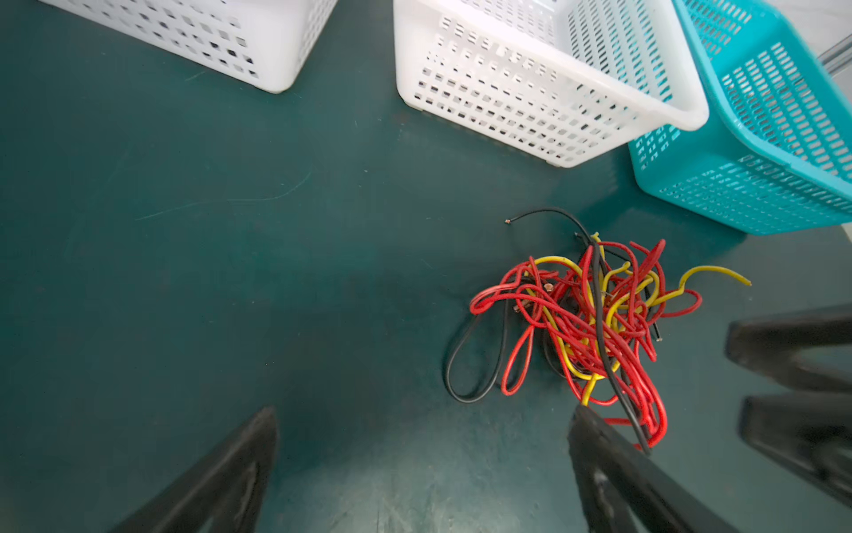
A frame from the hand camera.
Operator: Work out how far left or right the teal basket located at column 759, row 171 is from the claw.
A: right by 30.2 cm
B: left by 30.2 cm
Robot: A: right by 30.2 cm
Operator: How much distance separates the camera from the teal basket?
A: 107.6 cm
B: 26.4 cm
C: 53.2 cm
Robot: B: 26.4 cm
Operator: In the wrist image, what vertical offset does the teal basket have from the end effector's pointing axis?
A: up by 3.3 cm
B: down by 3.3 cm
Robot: A: up by 3.3 cm
